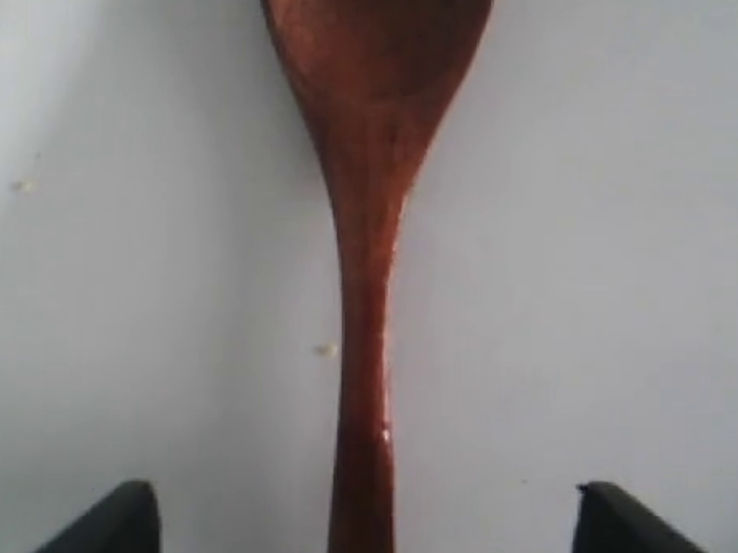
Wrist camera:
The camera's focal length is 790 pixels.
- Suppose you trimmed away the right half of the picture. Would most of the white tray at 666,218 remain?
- No
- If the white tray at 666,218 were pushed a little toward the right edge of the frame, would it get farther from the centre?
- Yes
